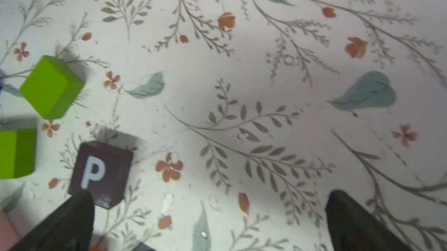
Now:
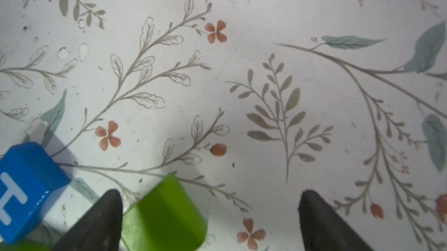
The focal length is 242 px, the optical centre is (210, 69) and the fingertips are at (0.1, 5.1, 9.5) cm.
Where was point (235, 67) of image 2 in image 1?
out of view
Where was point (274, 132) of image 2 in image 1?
[118, 14]
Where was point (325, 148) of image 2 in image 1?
[149, 12]
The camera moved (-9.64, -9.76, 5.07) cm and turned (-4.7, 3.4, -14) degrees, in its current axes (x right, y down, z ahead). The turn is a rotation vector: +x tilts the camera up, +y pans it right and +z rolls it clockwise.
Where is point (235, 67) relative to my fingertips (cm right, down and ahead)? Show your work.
Same point in image 1: out of view, so can't triangulate
Depth by eye ~ 12.5 cm
Right of the camera = (x - centre x) * depth / focal length = (235 - 210) * 12.5 / 242 = 1.3 cm
Down from the camera = (y - centre y) * depth / focal length = (67 - 69) * 12.5 / 242 = -0.1 cm
Offset = (right, down, depth) - fingertips = (1.3, -0.1, 12.5) - (0.1, 5.1, 9.5) = (1.2, -5.2, 3.0) cm
Would the fingertips close on that exact spot? no
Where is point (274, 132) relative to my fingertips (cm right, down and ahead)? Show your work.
Same point in image 1: (118, 14)
Lens distortion: small
Without the rotation = (118, 14) rotated by (4.7, -3.4, 14) degrees = (118, -32)
Disparity in y = -32 - 132 = -164 px
Pixels from centre = -32 - 69 = -101 px
Depth = (focal length * move down - pixels from centre * move ahead) / disparity = (242 * (-9.76) - (-101) * 5.07) / (-164) = (-2361.92 - (-512.07)) / (-164) = -1849.85 / (-164) = 11.3 cm
Right of the camera ~ 3.0 cm
Down from the camera ~ 2.7 cm
Offset = (right, down, depth) - fingertips = (3.0, 2.7, 11.3) - (0.1, 5.1, 9.5) = (2.9, -2.4, 1.8) cm
Would the fingertips close on that exact spot? no
